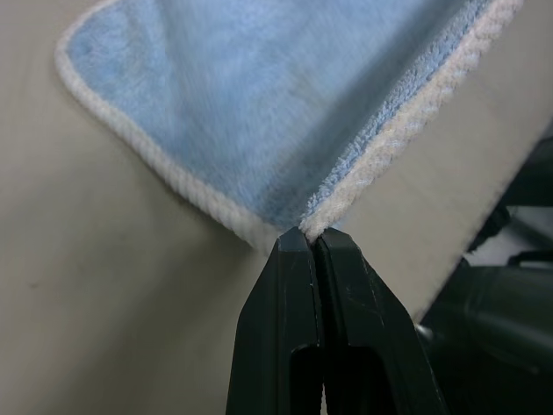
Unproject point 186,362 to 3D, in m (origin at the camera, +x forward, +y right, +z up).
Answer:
(0.123, -0.032, -0.056)

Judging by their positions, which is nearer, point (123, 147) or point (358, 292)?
point (358, 292)

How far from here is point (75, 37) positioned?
0.571 feet

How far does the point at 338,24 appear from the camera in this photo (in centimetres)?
16.9

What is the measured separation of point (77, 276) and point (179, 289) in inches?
1.58

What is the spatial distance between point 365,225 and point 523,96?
114 mm

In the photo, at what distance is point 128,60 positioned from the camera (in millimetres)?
168

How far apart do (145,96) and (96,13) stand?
0.063 meters

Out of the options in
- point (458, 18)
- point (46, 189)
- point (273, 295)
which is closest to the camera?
point (273, 295)

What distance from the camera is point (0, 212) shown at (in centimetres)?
14.1

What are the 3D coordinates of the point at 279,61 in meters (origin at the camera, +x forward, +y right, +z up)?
(0.160, 0.001, 0.067)

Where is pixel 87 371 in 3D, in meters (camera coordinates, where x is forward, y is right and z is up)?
(0.122, -0.067, -0.058)

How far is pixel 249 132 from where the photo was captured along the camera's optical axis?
0.145m

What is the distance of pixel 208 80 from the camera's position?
155 mm

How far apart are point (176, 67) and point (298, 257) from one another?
0.421ft

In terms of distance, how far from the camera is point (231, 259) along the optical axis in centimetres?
13.6

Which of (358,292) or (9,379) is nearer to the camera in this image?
(358,292)

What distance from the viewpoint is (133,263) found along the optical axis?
136mm

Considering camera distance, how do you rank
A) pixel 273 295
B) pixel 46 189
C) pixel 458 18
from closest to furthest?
1. pixel 273 295
2. pixel 458 18
3. pixel 46 189

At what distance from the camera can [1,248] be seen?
136mm

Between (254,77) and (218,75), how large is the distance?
0.053 feet

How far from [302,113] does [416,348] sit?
0.113m
